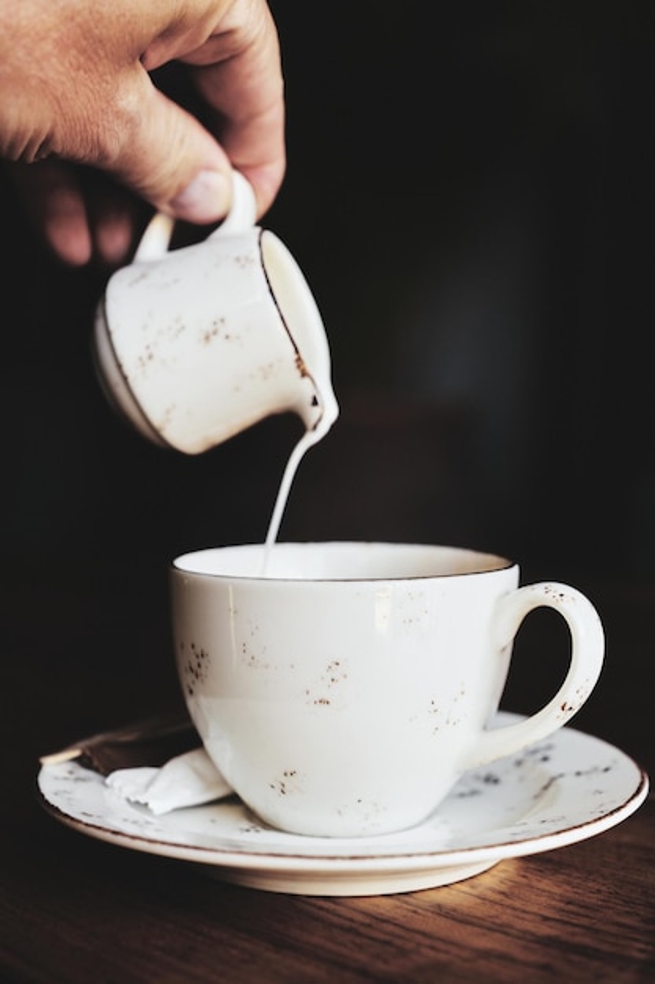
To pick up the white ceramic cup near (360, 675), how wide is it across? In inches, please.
About 2.9 in
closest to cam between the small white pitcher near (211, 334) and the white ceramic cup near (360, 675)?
The white ceramic cup
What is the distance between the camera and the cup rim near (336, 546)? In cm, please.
About 55.3 cm
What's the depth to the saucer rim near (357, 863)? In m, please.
About 0.406 m
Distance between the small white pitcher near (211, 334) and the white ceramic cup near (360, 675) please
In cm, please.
About 12.6 cm
